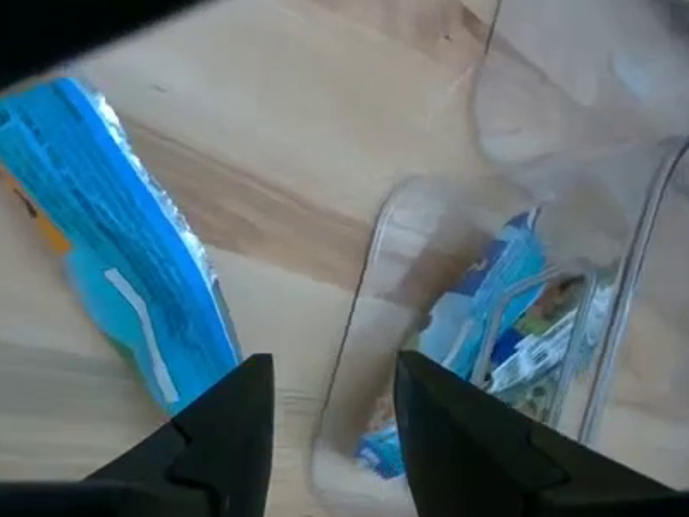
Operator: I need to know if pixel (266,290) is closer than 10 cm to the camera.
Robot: No.
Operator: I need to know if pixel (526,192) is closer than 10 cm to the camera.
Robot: No.
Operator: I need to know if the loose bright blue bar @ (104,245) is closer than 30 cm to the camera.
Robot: Yes.
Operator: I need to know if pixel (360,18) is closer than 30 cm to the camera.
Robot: Yes.
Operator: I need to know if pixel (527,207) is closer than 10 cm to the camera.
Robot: No.
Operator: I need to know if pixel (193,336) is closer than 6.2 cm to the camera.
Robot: No.
